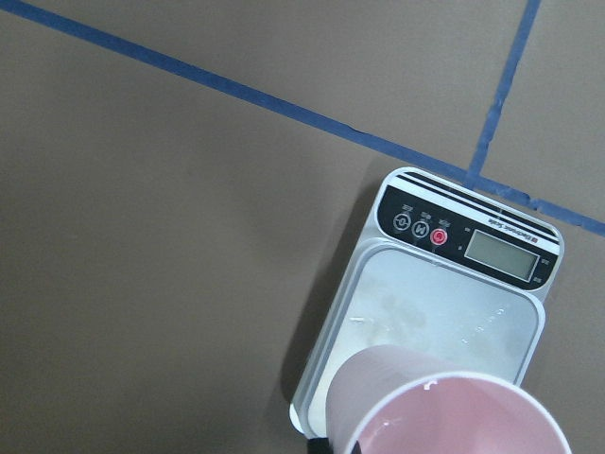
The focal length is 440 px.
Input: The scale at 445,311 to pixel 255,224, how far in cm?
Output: 14.3 cm
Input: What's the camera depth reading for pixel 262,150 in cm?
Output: 30.4 cm
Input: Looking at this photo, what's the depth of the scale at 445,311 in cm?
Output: 30.0 cm
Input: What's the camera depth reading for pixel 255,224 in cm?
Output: 30.8 cm
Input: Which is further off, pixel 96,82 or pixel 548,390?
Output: Pixel 548,390
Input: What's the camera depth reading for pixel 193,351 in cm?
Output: 31.0 cm
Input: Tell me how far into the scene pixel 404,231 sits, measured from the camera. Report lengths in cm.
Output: 29.6 cm
